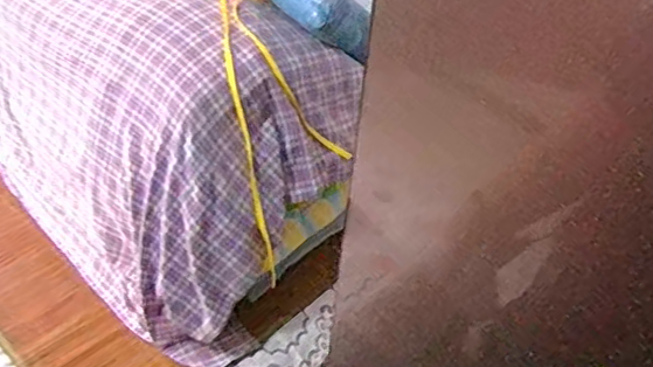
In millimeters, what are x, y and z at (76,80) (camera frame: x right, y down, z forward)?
(-436, -181, 1137)

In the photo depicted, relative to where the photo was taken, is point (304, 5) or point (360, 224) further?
point (360, 224)

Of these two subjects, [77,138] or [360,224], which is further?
[360,224]

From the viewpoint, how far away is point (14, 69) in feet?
3.982

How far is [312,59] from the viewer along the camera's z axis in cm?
112.7

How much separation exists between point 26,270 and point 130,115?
0.424 m

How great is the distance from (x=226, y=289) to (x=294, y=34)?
0.447 metres

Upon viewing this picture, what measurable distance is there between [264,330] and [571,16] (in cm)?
90.0

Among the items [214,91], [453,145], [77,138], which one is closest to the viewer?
[214,91]

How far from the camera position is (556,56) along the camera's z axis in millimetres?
1428

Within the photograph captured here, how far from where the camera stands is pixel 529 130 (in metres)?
1.483

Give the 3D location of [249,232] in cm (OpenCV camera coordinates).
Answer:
(-12.7, 7.9, 108.1)

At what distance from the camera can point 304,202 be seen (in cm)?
114.0

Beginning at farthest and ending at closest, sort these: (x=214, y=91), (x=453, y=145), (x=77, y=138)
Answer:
1. (x=453, y=145)
2. (x=77, y=138)
3. (x=214, y=91)

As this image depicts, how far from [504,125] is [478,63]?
0.527ft

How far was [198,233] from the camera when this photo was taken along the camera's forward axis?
1.071 meters

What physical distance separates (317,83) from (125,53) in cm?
32.7

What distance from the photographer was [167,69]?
1.045m

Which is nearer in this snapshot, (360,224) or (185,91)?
(185,91)

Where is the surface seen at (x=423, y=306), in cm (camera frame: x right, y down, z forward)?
(18.2, 23.0, 122.9)

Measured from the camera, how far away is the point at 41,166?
126.3 cm

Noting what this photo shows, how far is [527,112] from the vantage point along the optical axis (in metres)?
1.477

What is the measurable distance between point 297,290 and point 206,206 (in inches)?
10.73
